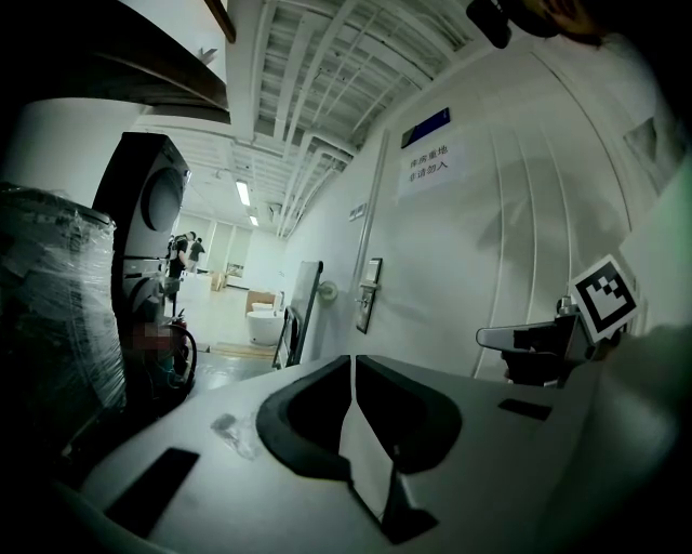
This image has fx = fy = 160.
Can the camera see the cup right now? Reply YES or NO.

NO

